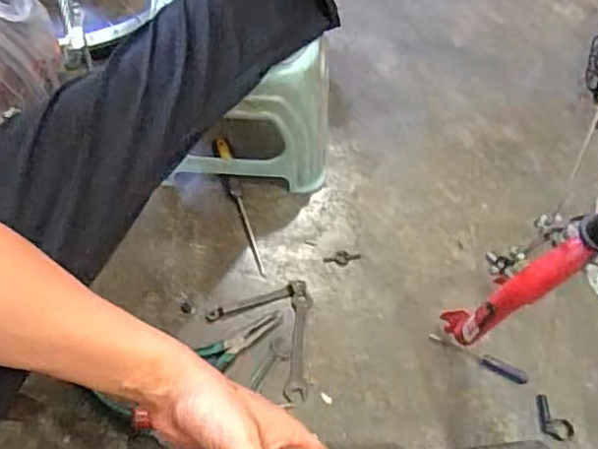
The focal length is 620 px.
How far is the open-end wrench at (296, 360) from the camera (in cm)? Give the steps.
Opposite edges: (304, 296), (294, 403)
Real size across the view ≈ 14.2 cm
Size in pixels = √((304 − 294)² + (403 − 296)²) = 107 px
Distance = focal length × real size ÷ size in pixels = 620 × 14.2 ÷ 107 = 82.3 cm
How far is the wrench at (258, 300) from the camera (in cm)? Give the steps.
Opposite edges: (206, 313), (307, 287)
Real size across the view ≈ 14.3 cm
Size in pixels = √((307 − 206)² + (313 − 287)²) = 104 px
Distance = focal length × real size ÷ size in pixels = 620 × 14.3 ÷ 104 = 85.2 cm
